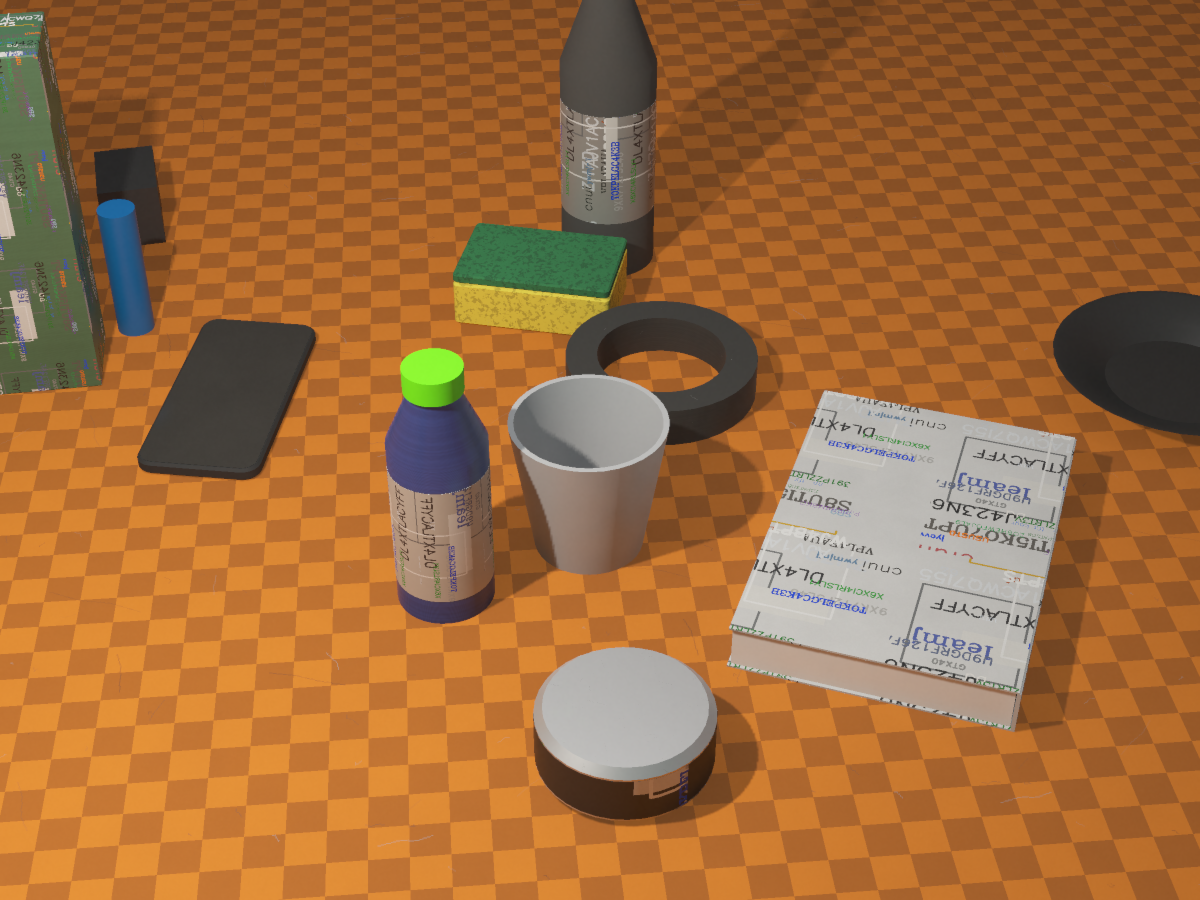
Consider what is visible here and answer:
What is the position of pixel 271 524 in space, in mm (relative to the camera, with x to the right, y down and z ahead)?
(-178, 40, 1032)

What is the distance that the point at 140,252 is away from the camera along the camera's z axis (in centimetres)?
114.7

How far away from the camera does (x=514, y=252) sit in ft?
3.880

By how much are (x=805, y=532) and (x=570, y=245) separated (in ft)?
0.960

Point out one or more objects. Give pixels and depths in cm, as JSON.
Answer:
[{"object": "cup", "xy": [588, 500], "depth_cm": 95.7}, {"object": "block", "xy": [134, 186], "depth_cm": 123.5}]

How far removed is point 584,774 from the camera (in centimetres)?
84.9

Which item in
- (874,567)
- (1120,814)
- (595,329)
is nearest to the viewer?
(1120,814)

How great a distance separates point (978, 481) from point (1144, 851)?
0.779ft

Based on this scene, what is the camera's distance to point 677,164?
1.344 meters

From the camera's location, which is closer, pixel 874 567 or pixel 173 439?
pixel 874 567

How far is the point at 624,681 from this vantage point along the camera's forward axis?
2.914ft

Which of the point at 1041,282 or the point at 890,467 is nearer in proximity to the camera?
the point at 890,467

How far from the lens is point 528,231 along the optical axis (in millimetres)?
1202

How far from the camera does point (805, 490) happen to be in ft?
3.328

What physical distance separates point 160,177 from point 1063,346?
62.8 cm

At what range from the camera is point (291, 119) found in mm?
1396

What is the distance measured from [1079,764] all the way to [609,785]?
226 millimetres

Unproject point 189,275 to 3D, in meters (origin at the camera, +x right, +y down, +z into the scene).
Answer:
(-0.265, -0.113, 1.229)
